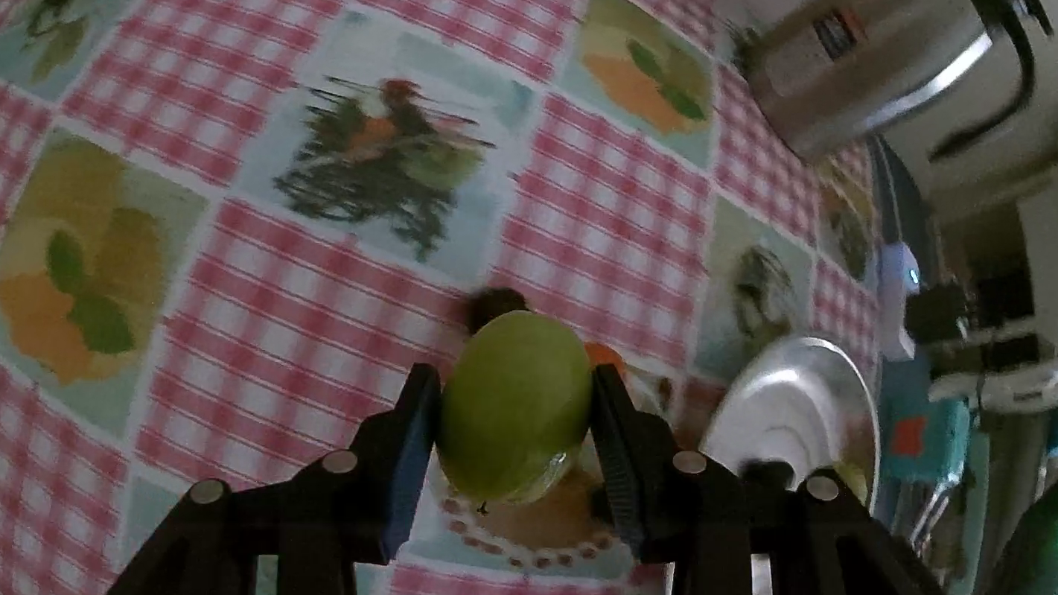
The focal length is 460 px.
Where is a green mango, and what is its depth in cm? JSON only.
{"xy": [516, 418], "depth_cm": 9.8}
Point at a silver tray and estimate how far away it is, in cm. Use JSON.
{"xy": [808, 392], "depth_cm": 26.6}
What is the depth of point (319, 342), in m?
0.173
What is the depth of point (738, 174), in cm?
28.6
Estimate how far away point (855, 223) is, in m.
0.346
